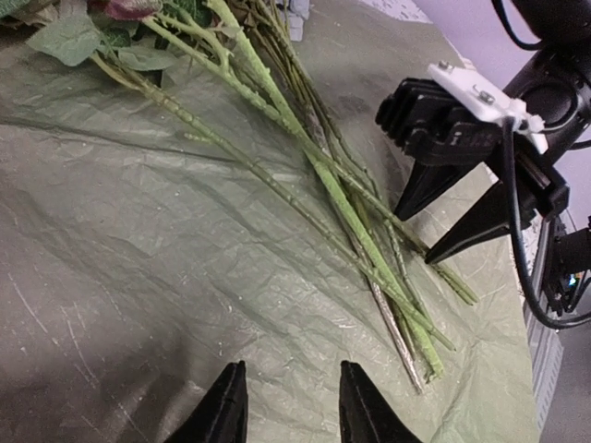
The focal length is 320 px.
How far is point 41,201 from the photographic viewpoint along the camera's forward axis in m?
0.11

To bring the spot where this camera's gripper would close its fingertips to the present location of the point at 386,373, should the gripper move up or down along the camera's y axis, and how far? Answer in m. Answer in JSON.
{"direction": "down", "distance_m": 0.044}

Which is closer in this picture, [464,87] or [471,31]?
[464,87]

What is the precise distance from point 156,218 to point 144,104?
73 millimetres

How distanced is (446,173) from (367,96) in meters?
0.09

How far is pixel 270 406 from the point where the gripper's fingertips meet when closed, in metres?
0.05

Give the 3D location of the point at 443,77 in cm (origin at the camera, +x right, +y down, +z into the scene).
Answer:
(5.8, -5.4, 10.4)

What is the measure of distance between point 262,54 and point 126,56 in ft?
0.34

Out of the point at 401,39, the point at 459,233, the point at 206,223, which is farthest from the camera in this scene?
the point at 401,39

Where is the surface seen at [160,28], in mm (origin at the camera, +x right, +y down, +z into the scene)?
(-67, -95, 129)

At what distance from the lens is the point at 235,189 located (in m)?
0.17

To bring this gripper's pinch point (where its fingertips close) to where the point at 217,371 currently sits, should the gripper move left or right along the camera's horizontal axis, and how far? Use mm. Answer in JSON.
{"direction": "left", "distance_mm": 32}

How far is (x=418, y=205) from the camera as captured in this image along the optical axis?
20.9 cm

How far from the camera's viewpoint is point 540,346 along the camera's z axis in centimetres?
27.5

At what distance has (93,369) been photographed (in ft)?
0.29

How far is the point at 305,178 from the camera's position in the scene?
0.19m

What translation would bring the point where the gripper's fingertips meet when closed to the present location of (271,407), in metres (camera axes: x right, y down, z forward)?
(-0.010, 0.036, 0.033)

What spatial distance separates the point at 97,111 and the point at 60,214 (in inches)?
2.66

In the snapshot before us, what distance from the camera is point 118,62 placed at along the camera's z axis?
5.19 inches

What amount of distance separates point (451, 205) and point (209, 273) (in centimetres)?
21.6

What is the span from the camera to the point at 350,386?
8.0 cm

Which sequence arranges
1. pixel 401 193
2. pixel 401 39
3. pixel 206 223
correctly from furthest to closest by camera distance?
pixel 401 39, pixel 401 193, pixel 206 223

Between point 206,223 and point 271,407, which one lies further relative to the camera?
point 206,223

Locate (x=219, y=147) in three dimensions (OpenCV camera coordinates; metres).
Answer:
(-0.042, -0.040, 0.174)

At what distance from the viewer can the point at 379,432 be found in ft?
0.19

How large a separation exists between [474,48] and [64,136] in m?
0.61

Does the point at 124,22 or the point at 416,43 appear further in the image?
the point at 416,43
